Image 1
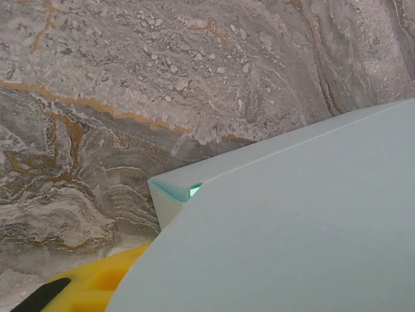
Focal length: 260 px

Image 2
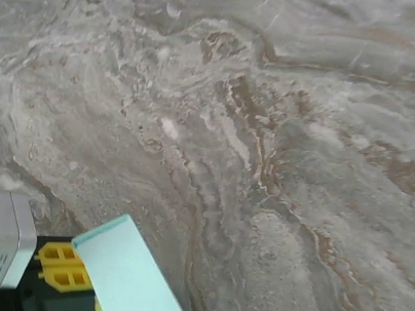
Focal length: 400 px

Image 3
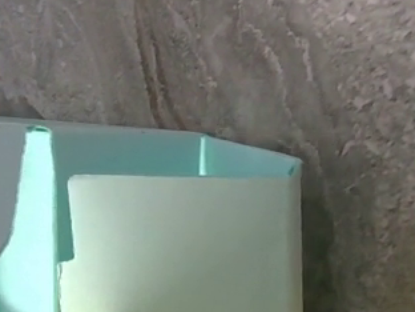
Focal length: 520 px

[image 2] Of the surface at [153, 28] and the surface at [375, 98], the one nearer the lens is the surface at [375, 98].
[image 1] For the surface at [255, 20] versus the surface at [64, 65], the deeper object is the surface at [255, 20].
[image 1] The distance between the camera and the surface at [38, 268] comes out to 9cm.
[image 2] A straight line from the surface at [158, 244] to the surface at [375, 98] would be 25cm long.
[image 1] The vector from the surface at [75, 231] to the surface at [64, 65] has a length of 6cm.
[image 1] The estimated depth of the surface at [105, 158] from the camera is 10cm.
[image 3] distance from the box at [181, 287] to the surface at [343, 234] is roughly 3cm
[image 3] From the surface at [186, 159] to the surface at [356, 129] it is 4cm.
